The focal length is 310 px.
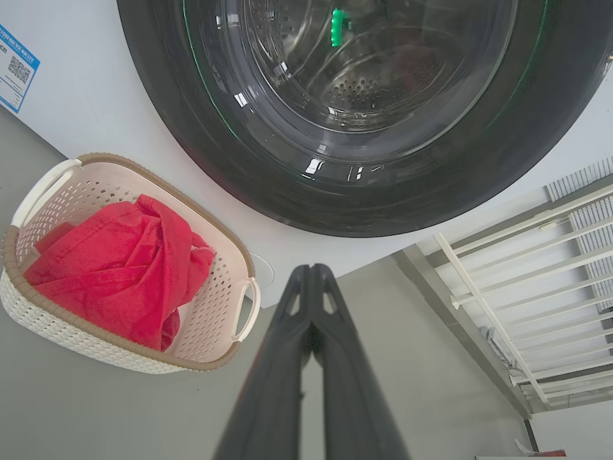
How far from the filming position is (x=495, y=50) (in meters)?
0.33

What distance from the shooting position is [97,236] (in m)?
0.38

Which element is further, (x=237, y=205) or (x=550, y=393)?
(x=550, y=393)

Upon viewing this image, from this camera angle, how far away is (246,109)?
421 mm

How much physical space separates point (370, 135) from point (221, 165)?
0.21 meters

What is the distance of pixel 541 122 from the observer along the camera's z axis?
0.33 m

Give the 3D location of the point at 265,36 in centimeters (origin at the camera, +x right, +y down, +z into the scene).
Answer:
(-5.0, -23.7, 38.3)

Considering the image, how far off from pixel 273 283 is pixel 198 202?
0.20 metres

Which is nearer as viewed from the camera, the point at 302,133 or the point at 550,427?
the point at 302,133

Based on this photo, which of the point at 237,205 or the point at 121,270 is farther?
the point at 237,205

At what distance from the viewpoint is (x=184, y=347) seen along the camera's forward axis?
20.00 inches

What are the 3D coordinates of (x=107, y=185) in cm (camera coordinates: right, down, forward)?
(-27.6, -6.2, 42.9)

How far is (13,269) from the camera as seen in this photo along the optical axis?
0.939ft

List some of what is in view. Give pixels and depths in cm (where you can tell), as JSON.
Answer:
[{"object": "basket", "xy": [94, 338]}, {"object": "door", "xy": [374, 191], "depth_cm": 44.1}, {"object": "white slatted railing", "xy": [572, 268]}]

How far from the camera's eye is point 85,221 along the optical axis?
0.39 meters

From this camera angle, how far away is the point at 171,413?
47.3 cm

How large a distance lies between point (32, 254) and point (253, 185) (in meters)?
0.29

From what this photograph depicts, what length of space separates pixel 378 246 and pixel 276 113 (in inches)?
9.99
